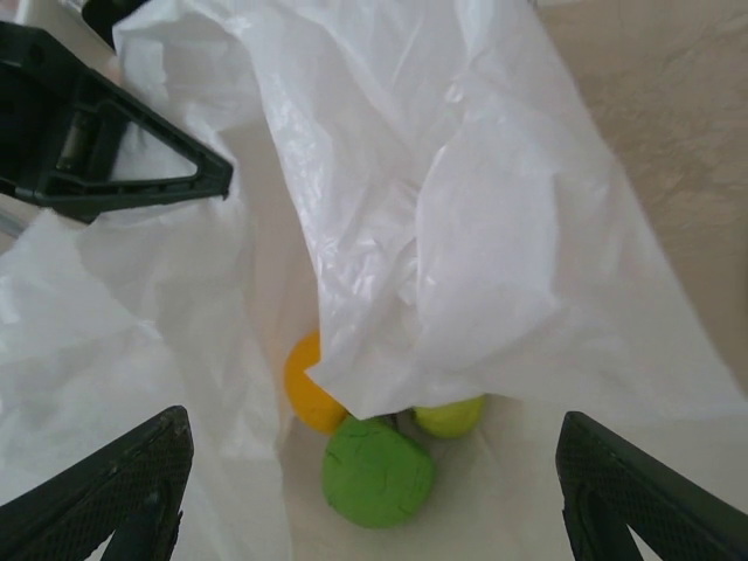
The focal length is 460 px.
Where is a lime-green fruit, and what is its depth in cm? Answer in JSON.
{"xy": [448, 421], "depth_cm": 28.8}
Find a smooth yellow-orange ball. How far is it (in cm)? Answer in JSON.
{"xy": [312, 403], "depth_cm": 32.0}
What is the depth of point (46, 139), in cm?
19.8
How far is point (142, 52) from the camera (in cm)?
20.8
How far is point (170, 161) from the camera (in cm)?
21.3
